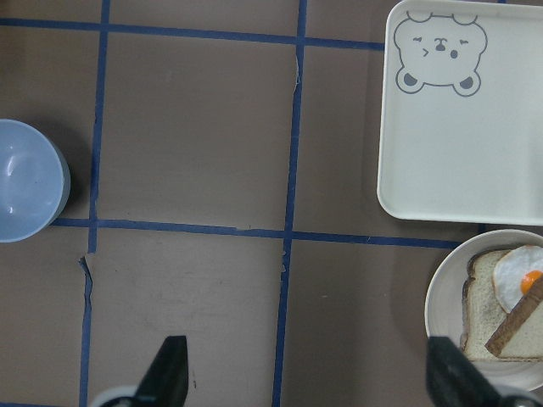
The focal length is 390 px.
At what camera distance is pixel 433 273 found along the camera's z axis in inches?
19.18

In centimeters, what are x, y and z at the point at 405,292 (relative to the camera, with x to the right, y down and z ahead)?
(16.2, 11.1, 48.7)

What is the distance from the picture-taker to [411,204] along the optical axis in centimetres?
48.4

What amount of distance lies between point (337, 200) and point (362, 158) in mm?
61

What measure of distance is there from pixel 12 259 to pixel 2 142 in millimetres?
142

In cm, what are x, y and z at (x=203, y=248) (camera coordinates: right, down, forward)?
(-8.8, 5.5, 48.1)

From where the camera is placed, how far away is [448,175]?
0.484 meters

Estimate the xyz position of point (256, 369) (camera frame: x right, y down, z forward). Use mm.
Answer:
(-23, 206, 485)

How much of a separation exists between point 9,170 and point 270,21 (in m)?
0.360

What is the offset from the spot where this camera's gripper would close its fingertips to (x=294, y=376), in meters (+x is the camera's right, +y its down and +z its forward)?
(0.012, 0.156, 0.326)

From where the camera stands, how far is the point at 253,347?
1.589ft

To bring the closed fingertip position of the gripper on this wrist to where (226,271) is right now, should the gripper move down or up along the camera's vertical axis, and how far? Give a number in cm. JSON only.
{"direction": "down", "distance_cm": 2.6}

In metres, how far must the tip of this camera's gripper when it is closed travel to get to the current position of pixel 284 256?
0.323

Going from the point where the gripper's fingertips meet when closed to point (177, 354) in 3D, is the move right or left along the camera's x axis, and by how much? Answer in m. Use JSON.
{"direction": "left", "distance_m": 0.045}

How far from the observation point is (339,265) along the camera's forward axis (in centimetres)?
48.5

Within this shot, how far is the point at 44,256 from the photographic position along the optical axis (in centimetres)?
47.8

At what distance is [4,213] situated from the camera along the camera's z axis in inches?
18.28

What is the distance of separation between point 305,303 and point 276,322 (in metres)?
0.042

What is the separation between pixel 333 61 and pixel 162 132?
0.225 m

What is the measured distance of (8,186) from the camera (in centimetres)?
46.7

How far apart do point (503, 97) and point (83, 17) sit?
1.714 feet

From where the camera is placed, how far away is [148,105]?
477 mm
